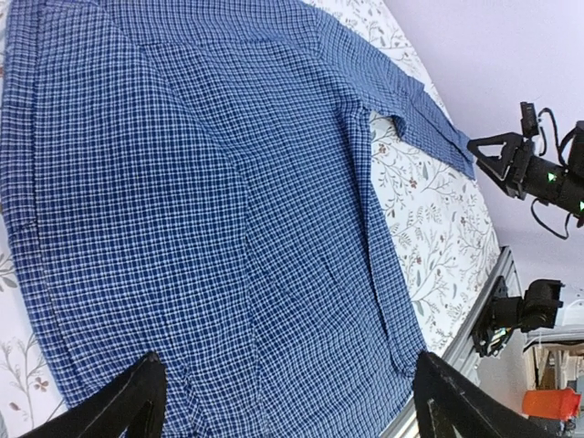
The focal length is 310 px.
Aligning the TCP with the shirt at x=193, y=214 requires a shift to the left.
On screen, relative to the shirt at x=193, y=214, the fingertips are lower.
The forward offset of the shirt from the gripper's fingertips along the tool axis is 154 mm.
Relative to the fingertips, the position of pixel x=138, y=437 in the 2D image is lower.
